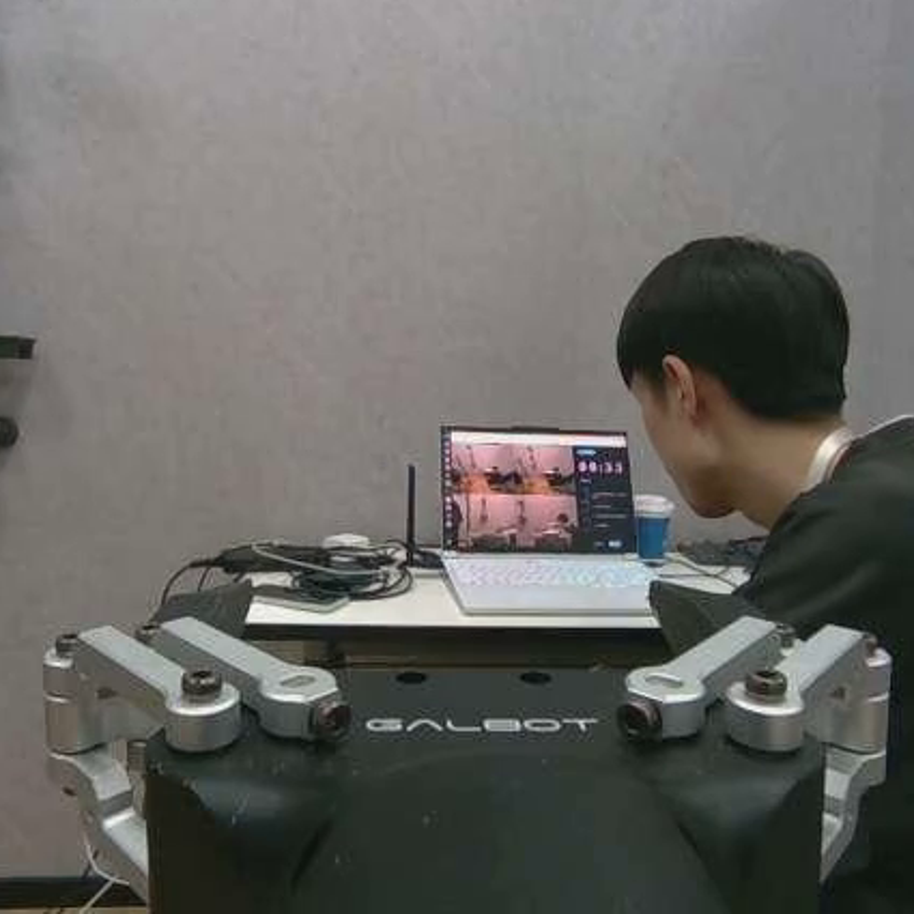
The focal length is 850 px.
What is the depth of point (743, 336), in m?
0.731
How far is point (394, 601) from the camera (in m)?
1.288
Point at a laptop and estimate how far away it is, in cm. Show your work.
Position in the image: (538, 525)
Opposite edges: (444, 521), (633, 521)
Size in the image = 633 − 444 = 189 px
Actual size ≈ 34.4 cm
Distance from the camera = focal length × actual size ÷ size in the image = 850 × 34.4 ÷ 189 = 154.7 cm
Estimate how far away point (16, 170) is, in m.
1.612
